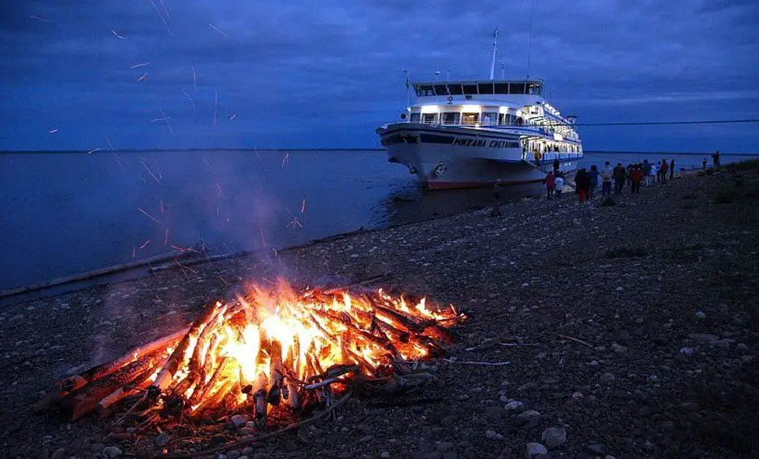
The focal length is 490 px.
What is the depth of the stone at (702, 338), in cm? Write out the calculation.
Edge pixels: (689, 336), (719, 338)
Actual span ≈ 33.8 cm
Span in pixels = √((719 - 689)² + (338 - 336)²) = 30 px
Depth = focal length × actual span / span in pixels = 490 × 33.8 / 30 = 552.1 cm
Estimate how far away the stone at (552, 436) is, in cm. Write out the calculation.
Edge pixels: (541, 437), (567, 437)
Actual span ≈ 21.4 cm
Span in pixels = 567 - 541 = 26 px
Depth = focal length × actual span / span in pixels = 490 × 21.4 / 26 = 403.3 cm
